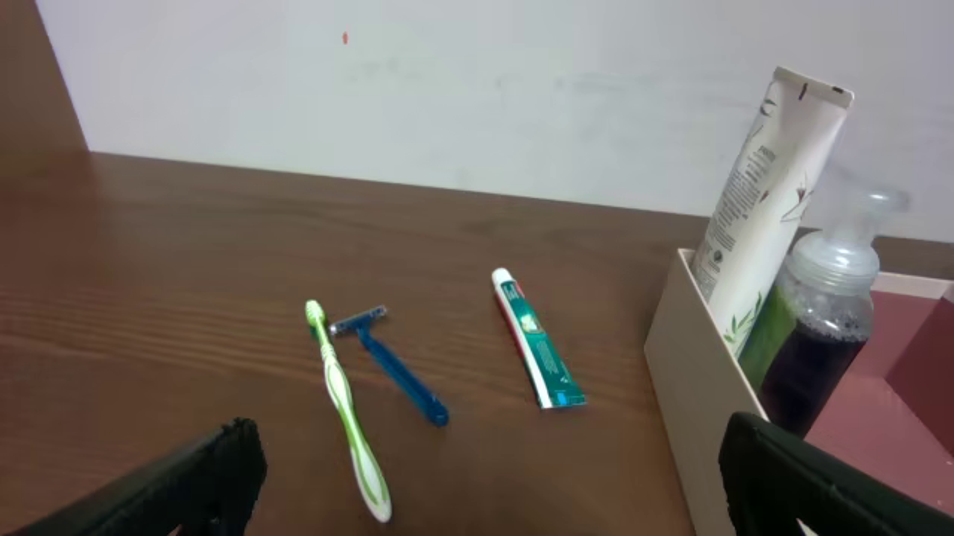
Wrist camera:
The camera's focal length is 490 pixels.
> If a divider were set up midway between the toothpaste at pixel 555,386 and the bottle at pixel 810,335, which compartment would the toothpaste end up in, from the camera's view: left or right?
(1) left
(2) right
(1) left
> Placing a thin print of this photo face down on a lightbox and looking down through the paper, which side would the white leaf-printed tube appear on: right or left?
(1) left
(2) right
(1) left
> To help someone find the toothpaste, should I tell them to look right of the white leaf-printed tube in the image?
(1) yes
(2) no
(2) no
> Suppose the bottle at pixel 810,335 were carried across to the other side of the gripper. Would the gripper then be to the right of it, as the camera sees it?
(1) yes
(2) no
(1) yes
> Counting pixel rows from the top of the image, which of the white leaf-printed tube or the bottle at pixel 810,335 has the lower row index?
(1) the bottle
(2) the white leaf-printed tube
(2) the white leaf-printed tube
